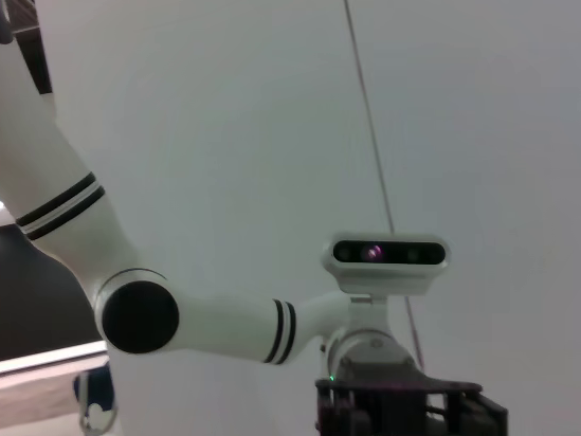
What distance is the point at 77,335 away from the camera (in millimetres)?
3045

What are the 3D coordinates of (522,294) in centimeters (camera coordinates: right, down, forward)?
(29.8, 9.9, 83.3)

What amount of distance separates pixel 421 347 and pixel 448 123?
294 millimetres

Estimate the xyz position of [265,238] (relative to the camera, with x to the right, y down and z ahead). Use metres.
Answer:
(-0.033, 0.027, 0.840)

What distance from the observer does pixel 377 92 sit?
85.1 centimetres

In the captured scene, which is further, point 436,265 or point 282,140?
point 282,140

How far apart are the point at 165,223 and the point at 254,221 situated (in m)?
0.118

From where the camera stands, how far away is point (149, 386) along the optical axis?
0.839 m

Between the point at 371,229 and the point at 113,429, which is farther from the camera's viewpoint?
the point at 113,429

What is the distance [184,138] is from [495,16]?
1.436ft

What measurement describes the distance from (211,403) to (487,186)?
0.458 m

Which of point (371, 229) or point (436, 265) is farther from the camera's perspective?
point (371, 229)

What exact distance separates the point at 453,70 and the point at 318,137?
0.197 meters

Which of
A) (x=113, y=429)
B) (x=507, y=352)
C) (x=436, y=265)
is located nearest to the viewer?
(x=436, y=265)

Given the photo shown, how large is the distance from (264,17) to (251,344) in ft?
1.540

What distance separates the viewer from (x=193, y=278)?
0.839 m

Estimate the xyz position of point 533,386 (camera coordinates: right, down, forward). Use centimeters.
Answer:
(31.0, 21.5, 82.5)

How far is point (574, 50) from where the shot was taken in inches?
33.61

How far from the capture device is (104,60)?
0.855 meters

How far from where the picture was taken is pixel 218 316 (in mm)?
559

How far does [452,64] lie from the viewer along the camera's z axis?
85.3 centimetres

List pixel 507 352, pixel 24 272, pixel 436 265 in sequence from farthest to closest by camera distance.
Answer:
1. pixel 24 272
2. pixel 507 352
3. pixel 436 265

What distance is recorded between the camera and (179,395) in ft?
2.748
